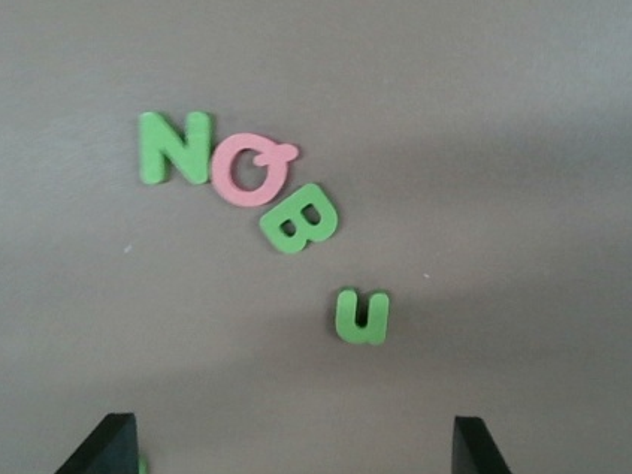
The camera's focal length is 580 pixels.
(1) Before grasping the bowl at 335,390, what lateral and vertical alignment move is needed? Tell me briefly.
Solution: I can't find the bowl in this picture.
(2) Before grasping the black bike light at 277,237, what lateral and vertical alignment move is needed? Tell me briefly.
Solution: I don't see any black bike light in this image.
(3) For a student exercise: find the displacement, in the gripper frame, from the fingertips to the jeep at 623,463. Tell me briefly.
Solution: I don't see any jeep in this image.
